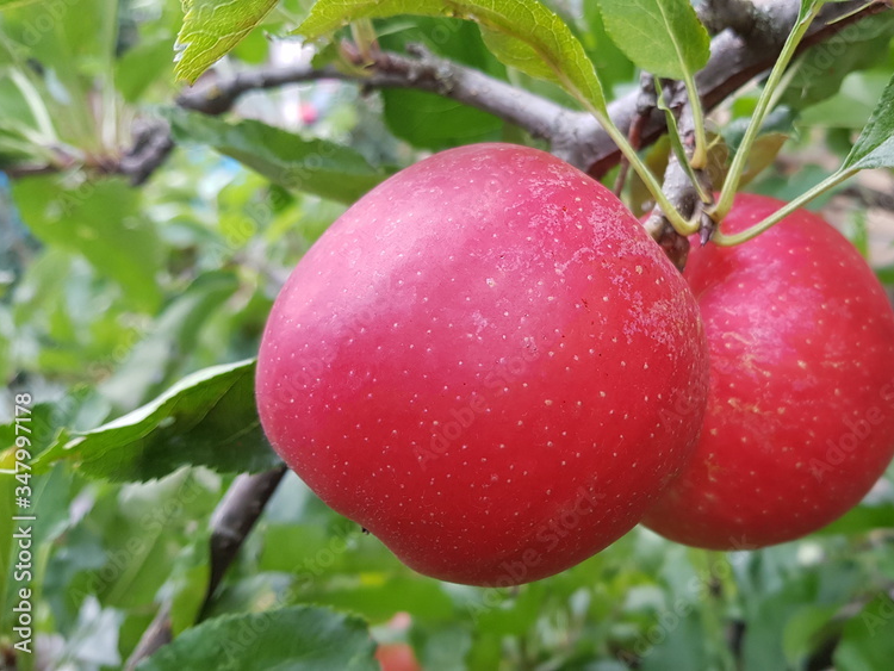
[request] how long is the thing, the thin green stem located at (x=783, y=210)
Reply in plain English.
[reply] The actual length of the thin green stem located at (x=783, y=210) is close to 2.8 centimetres.
[request] Before I pick it up, is the large red apple located at (x=485, y=366) wider than 9 centimetres?
[reply] nope
[request] Quick check: how far is the thin green stem located at (x=783, y=210) from the large red apple located at (x=485, y=366)? Reply in plain English.
[reply] The distance from the thin green stem located at (x=783, y=210) to the large red apple located at (x=485, y=366) is 6.4 centimetres.
